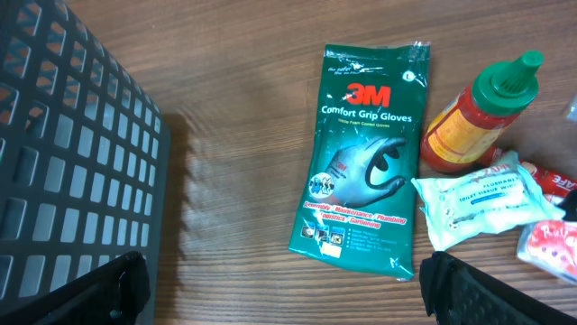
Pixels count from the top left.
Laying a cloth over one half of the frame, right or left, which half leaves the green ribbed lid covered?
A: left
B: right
B: right
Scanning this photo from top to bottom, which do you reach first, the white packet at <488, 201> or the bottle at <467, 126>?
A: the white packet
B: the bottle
B: the bottle
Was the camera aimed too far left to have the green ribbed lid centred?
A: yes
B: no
A: yes
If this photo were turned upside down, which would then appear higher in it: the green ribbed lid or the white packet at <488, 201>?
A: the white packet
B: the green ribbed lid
A: the white packet
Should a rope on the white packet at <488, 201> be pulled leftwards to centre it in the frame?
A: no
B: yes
B: yes
